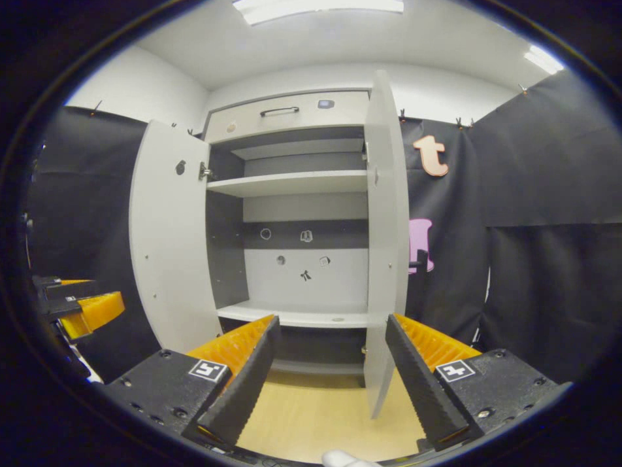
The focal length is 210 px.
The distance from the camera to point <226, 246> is 727 millimeters.
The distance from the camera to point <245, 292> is 868 millimeters.
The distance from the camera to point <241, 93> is 1185 millimeters.
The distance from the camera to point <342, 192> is 789 millimeters.
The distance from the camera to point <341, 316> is 616 millimeters.
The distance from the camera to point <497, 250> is 788 millimeters.
